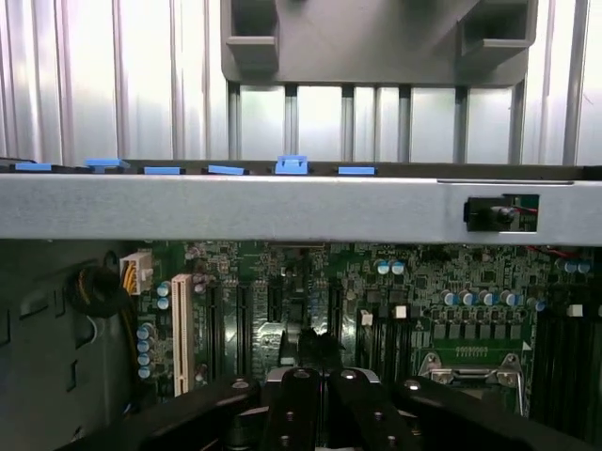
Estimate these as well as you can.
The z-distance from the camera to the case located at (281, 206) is 9.5 centimetres.
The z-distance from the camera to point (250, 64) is 24.3 centimetres.
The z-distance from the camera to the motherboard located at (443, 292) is 25.0 centimetres.
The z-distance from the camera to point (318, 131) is 26.1 centimetres.
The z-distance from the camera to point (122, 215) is 9.5 centimetres.
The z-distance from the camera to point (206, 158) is 26.3 centimetres.
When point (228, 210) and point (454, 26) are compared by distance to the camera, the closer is point (228, 210).
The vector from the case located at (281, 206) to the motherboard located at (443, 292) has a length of 19.2 centimetres.
